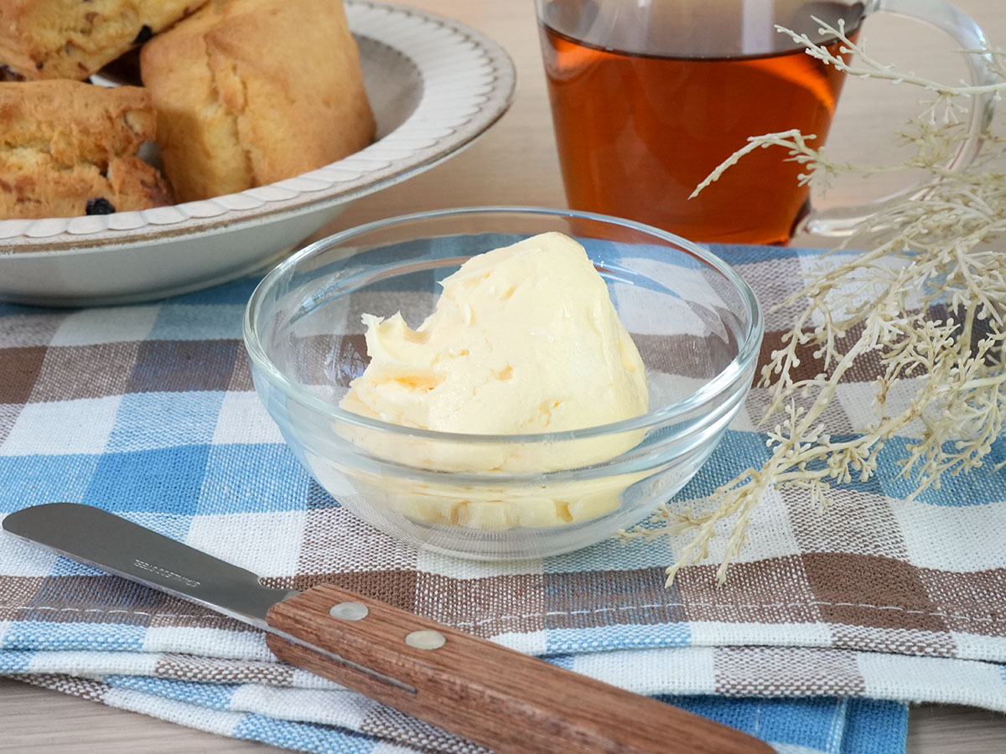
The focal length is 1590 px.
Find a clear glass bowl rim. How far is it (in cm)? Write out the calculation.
Pixel: (564, 436)
Edge pixels: (242, 327), (761, 335)
Apparent span = √((761 - 242)² + (335 - 327)²) = 519 px
Actual span ≈ 9.8 cm
Distance from the camera = focal length · actual span / apparent span = 1590 · 9.8 / 519 = 30.0 cm
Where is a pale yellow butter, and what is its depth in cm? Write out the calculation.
Pixel: (505, 386)
Edge pixels: (399, 509), (598, 275)
Apparent span = √((598 - 399)² + (509 - 275)²) = 307 px
Actual span ≈ 6.0 cm
Distance from the camera = focal length · actual span / apparent span = 1590 · 6.0 / 307 = 31.1 cm
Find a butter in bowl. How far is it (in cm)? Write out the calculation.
Pixel: (502, 372)
Edge pixels: (252, 372), (751, 372)
Apparent span = 751 - 252 = 499 px
Actual span ≈ 9.7 cm
Distance from the camera = focal length · actual span / apparent span = 1590 · 9.7 / 499 = 30.9 cm
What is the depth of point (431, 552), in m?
0.314
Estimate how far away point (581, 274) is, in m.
0.315
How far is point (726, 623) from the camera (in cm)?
29.3
